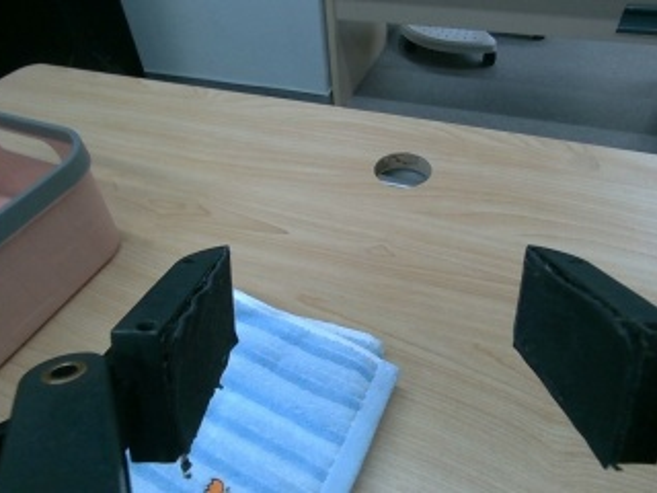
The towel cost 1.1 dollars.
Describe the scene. A folded blue striped towel lies on a light wood-grain table, between two dark gripper jaws. A pink container with a grey rim is at the left, and there is a round hole in the table. Behind the table are a grey floor and part of another piece of furniture.
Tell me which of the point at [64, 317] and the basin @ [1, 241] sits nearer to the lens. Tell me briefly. Going with the basin @ [1, 241].
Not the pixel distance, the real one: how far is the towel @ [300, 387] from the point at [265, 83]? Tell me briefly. Close to 1.497 meters.
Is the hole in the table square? No, it's round.
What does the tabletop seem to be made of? It looks like light wood or a wood-grain laminate.
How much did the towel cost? 1.1 dollars
